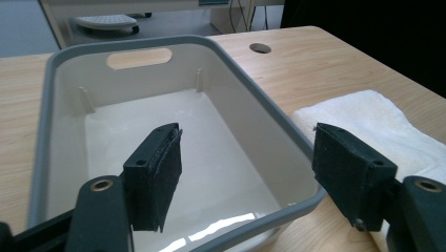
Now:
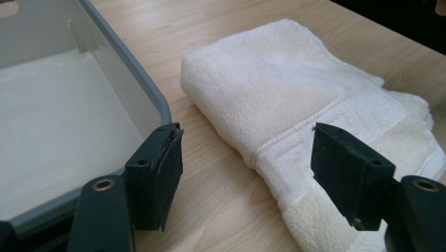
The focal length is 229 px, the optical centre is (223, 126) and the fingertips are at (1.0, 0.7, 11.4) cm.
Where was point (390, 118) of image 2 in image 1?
out of view
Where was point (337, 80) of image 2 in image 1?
[422, 150]
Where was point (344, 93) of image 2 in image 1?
[433, 163]
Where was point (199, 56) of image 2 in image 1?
[309, 114]
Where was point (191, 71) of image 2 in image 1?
[303, 126]
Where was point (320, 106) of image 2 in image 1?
[414, 171]
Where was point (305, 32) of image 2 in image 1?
[389, 103]
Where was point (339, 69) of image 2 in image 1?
[421, 140]
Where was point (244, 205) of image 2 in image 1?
[344, 242]
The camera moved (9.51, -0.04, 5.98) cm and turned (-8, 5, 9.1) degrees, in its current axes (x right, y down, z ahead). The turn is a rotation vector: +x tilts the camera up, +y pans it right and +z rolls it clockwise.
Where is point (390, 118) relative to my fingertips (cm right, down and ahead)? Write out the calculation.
Match in image 1: out of view, so can't triangulate
Depth ≈ 19.8 cm
Right of the camera ≈ 14.7 cm
Down from the camera ≈ -0.7 cm
Offset = (right, down, depth) − fingertips = (14.7, -0.7, 19.8) − (1.0, 0.7, 11.4) = (13.7, -1.4, 8.4) cm
Between the fingers? no
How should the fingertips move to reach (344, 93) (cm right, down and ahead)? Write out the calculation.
Match in image 1: (433, 163)
Lens distortion: small
Corrected for the turn = (433, 163) rotated by (8, -5, -9.1) degrees = (399, 100)
Shift in x = 399 − 344 = 55 px
Pixels from centre = 399 − 223 = 176 px
Depth = (focal length × move right − pixels from centre × move ahead) / shift = (229 × 9.51 − 176 × 5.98) / 55 = (2177.79 − 1052.48) / 55 = 1125.31 / 55 = 20.5 cm
Right of the camera = (x − centre x) × depth / focal length = (344 − 223) × 20.5 / 229 = 10.8 cm
Down from the camera = (y − centre y) × depth / focal length = (93 − 126) × 20.5 / 229 = -3.0 cm
Offset = (right, down, depth) − fingertips = (10.8, -3.0, 20.5) − (1.0, 0.7, 11.4) = (9.8, -3.7, 9.1) cm
Between the fingers? no
